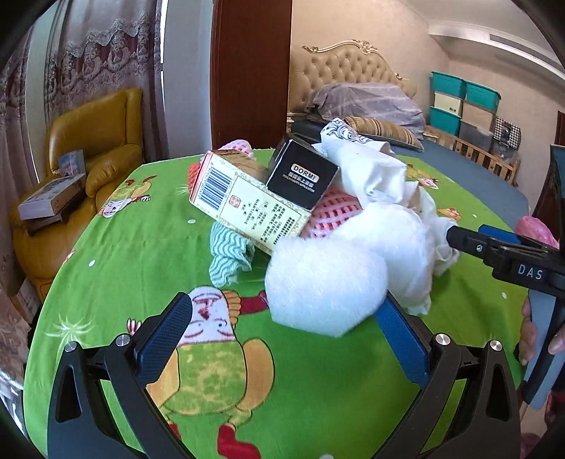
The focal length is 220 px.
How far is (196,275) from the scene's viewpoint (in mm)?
189

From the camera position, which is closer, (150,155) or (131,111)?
(131,111)

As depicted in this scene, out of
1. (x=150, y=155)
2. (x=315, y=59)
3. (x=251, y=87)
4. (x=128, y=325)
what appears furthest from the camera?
(x=315, y=59)

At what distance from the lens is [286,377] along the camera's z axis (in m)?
0.12

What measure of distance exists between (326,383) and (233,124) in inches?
30.21

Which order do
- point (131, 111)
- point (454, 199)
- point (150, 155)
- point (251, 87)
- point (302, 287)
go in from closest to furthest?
point (302, 287) → point (454, 199) → point (251, 87) → point (131, 111) → point (150, 155)

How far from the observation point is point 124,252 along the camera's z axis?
0.21 meters

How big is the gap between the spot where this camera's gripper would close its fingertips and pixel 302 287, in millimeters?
35

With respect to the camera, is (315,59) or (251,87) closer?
(251,87)

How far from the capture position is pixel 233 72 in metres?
0.56

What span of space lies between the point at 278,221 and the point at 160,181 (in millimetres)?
312

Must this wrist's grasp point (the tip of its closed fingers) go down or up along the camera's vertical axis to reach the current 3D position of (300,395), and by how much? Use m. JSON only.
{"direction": "down", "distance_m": 0.070}

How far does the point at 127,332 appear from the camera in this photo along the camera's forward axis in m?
0.13

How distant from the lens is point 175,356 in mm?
127

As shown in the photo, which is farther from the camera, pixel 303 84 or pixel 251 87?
pixel 303 84

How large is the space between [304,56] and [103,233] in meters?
2.12

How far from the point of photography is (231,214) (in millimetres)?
178

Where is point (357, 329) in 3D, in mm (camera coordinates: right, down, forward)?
(57, 75, 152)

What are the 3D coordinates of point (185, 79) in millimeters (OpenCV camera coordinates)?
(-642, -1007, 1052)

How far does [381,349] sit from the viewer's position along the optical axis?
137mm

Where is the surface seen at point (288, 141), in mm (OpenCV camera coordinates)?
(3, -61, 136)

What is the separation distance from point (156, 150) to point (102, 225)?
4.968ft

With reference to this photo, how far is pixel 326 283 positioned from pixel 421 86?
150.01 inches

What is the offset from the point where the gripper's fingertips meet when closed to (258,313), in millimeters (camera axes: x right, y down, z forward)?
(-20, 29, 33)

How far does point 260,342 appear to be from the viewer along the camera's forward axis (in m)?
0.14

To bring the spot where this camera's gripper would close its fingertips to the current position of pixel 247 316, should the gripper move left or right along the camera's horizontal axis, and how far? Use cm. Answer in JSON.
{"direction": "left", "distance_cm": 2.9}

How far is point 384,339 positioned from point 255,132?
2.497 ft
